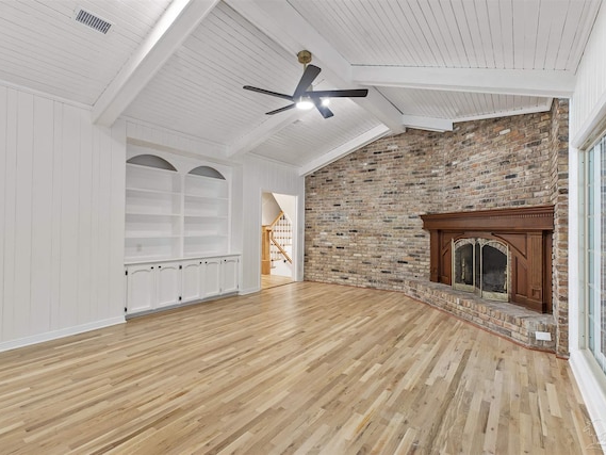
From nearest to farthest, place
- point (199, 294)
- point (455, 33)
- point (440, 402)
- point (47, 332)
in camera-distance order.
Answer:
point (440, 402) < point (455, 33) < point (47, 332) < point (199, 294)

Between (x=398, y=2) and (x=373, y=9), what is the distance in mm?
242

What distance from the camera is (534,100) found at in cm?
416

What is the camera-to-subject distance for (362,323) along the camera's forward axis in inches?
172

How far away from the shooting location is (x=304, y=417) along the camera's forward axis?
2162 millimetres

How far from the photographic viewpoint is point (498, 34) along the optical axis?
270 cm

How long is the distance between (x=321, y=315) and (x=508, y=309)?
8.14 ft

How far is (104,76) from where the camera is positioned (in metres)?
3.55

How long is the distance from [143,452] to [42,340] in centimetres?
269

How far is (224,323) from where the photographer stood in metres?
4.31

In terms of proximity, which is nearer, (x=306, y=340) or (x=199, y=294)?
(x=306, y=340)

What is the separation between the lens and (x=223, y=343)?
3535 millimetres

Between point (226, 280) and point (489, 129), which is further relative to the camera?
point (226, 280)

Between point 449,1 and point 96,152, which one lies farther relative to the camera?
point 96,152

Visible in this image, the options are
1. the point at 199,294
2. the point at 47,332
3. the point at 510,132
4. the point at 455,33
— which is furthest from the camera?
the point at 199,294

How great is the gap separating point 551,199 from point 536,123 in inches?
46.5

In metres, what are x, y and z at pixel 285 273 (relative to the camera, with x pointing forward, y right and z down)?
(9.09, -0.50, 1.34)

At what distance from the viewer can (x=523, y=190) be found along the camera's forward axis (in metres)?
4.38

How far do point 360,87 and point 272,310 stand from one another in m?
3.61

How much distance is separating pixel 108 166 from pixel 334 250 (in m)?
4.97

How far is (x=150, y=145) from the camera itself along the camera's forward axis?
4.84 meters

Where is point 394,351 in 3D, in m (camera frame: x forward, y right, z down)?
(3.35, 0.98, 1.33)

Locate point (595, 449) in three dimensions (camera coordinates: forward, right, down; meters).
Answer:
(1.84, 1.73, 1.31)
